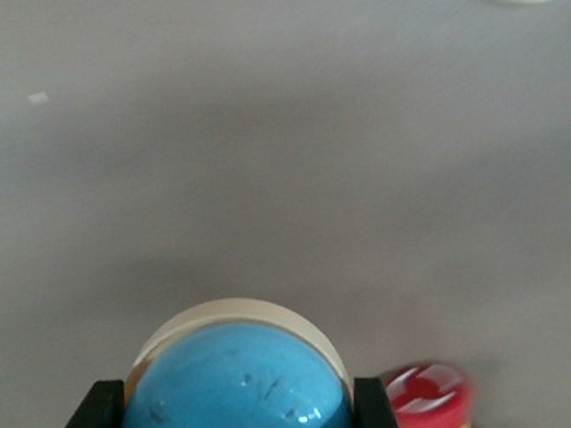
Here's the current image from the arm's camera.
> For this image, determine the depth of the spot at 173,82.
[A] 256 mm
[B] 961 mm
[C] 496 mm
[A] 256 mm
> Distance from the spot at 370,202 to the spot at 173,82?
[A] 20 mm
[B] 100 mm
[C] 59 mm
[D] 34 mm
[B] 100 mm
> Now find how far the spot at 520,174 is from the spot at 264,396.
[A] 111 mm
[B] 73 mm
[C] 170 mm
[C] 170 mm
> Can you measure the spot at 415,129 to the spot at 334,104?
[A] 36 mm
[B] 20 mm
[A] 36 mm
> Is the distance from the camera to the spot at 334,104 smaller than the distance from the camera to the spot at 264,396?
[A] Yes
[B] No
[B] No
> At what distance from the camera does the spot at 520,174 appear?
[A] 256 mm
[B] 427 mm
[A] 256 mm
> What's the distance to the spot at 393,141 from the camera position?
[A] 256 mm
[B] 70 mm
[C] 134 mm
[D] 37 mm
[A] 256 mm
